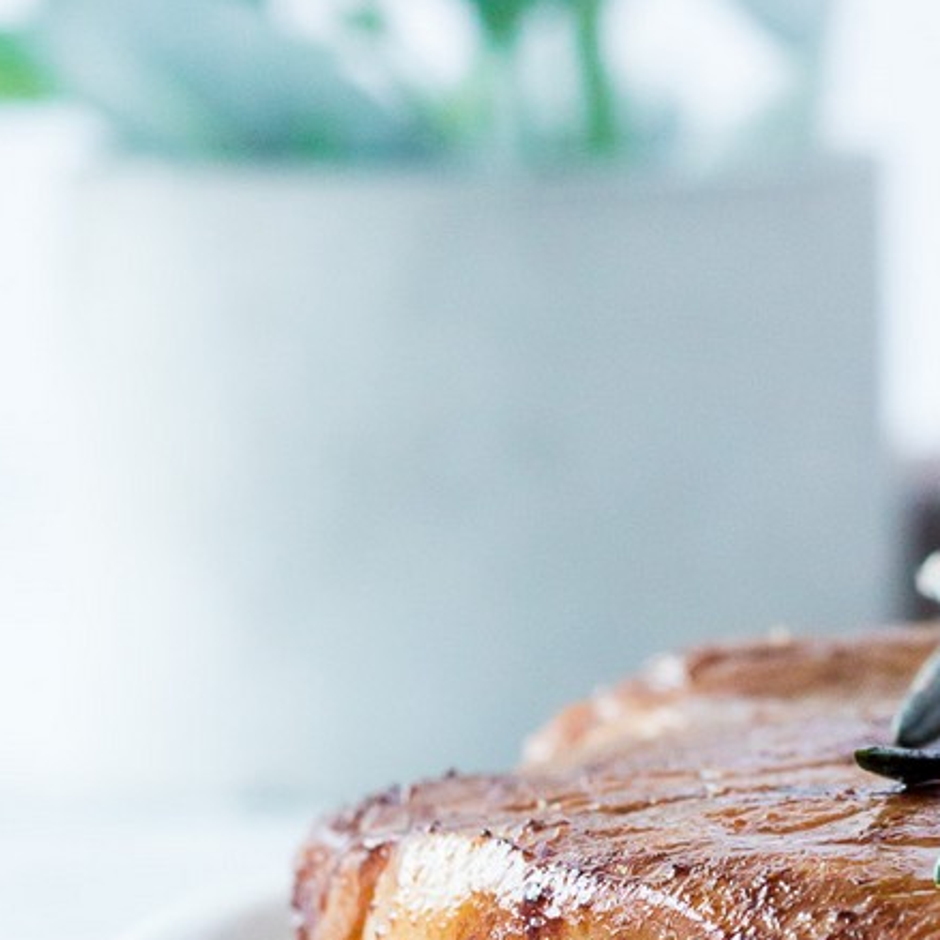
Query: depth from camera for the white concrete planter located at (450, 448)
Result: That's 64.4 cm.
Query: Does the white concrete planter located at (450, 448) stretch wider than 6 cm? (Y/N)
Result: Y
